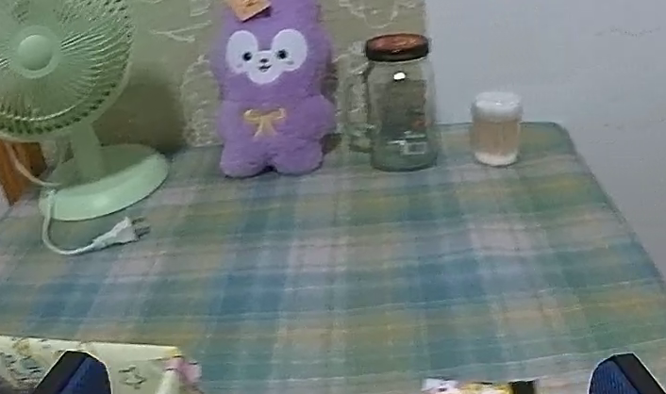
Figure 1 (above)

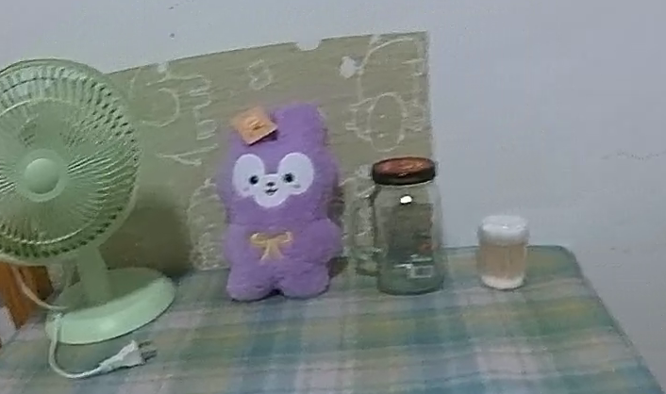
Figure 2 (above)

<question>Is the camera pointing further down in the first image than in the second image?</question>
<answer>yes</answer>
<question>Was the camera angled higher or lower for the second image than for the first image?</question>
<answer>higher</answer>
